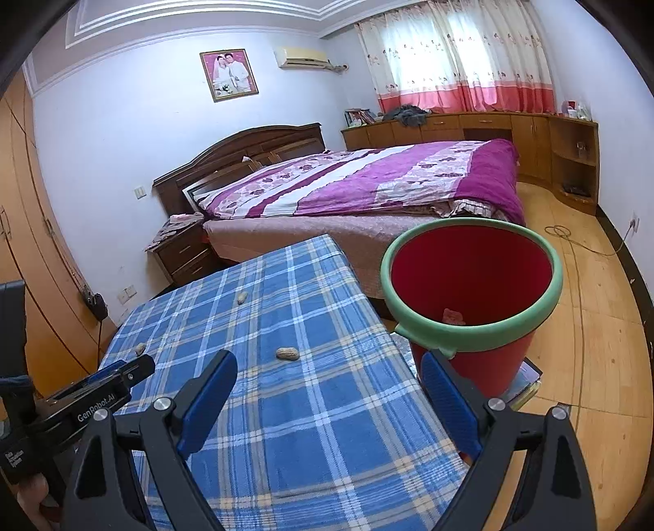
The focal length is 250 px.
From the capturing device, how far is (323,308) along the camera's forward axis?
0.34m

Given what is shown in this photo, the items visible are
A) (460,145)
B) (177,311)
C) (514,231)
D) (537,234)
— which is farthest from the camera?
(460,145)

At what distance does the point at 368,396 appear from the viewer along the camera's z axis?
0.687ft

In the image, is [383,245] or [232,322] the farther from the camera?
[383,245]

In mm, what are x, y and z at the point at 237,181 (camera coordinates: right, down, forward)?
(-799, -897, 1977)

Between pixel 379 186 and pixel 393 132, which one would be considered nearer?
pixel 379 186

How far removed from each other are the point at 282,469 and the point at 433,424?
13.0 centimetres

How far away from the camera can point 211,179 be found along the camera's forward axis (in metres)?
1.90

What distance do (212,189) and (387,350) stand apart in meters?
2.18

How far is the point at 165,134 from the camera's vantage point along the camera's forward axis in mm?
1539

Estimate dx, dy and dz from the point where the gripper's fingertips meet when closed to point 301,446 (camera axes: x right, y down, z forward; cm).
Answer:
(-2.4, 10.3, 5.2)

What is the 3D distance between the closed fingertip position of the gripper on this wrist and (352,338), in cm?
15.2

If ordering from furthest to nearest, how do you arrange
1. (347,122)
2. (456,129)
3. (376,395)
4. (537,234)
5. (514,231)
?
(347,122), (456,129), (514,231), (537,234), (376,395)

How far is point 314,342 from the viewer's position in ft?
0.94

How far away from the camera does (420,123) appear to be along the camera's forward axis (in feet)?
7.82

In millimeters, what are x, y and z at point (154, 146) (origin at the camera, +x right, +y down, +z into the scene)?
(-1468, -1162, 1500)

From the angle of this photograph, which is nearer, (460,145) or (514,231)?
(514,231)

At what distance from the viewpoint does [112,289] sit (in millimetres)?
1462

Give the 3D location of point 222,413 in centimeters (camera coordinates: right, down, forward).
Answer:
(-11.4, 14.0, 22.7)

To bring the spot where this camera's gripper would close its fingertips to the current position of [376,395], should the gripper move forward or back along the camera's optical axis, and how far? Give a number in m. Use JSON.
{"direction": "forward", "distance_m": 0.079}

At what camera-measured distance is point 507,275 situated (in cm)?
33.9

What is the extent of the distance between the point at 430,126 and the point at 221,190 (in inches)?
94.66

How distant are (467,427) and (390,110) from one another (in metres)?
3.66

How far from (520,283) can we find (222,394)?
16.45 inches

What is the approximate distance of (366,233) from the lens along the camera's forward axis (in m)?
0.81

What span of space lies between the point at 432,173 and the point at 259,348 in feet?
3.24

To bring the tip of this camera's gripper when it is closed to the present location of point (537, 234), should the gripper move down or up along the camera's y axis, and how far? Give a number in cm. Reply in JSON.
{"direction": "up", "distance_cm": 10.5}
